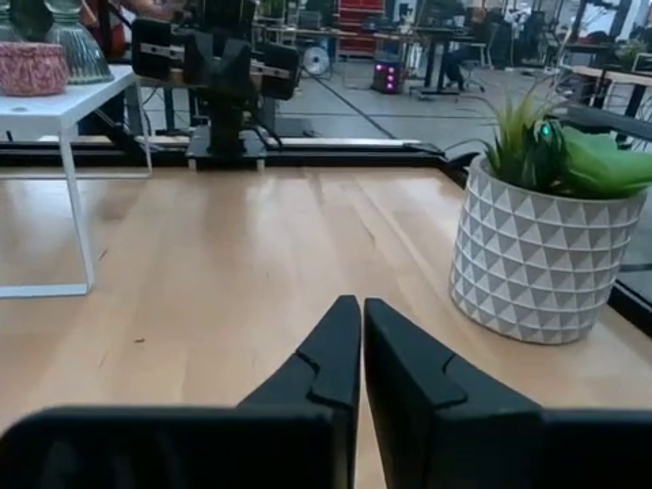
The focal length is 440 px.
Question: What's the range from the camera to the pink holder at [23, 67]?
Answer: 13.8 in

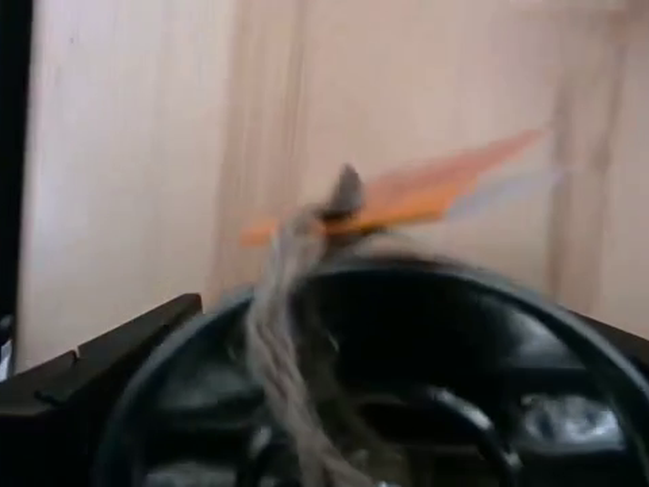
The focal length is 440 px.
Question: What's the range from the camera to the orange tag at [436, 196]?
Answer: 5.3 in

